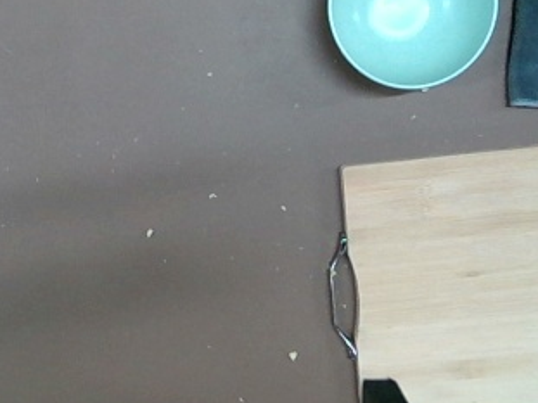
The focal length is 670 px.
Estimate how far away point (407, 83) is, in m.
0.544
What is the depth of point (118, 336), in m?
0.613
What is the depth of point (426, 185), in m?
0.582
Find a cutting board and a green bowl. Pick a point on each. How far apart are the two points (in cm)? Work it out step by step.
Cutting board: pixel (490, 282), depth: about 58.6 cm
Green bowl: pixel (412, 2), depth: about 56.6 cm
Gap across the image: about 25.3 cm
Depth gap = 58.6 - 56.6 = 2.0 cm
Straight-line distance = sqrt(gap across the image^2 + depth gap^2) = sqrt(25.3^2 + 2.0^2) = 25.4 cm
